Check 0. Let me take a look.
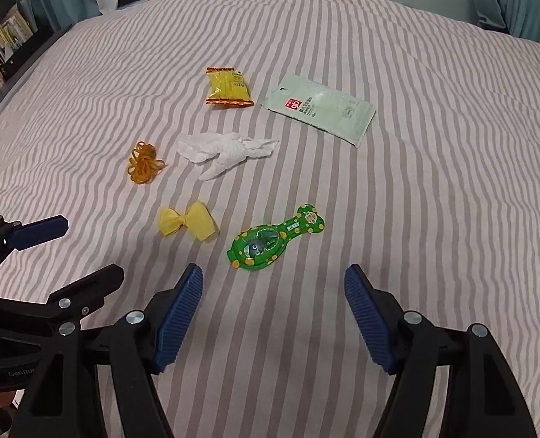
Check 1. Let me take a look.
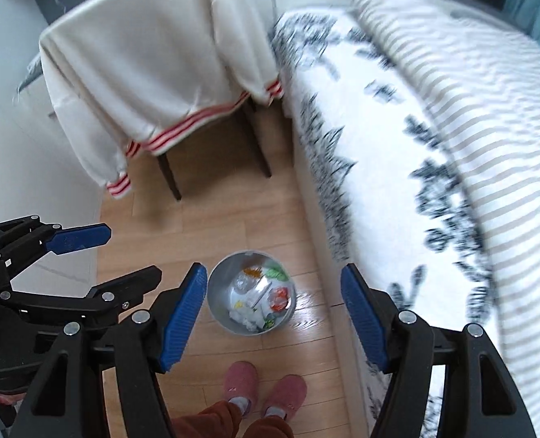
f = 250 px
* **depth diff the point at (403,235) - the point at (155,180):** -32.9 in
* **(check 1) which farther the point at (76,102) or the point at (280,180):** the point at (280,180)
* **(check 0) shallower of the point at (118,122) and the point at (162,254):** the point at (162,254)
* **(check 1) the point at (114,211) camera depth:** 42.1 in
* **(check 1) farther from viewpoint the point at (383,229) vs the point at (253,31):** the point at (253,31)
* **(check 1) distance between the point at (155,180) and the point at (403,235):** 43.8 in
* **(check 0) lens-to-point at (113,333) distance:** 2.7 in
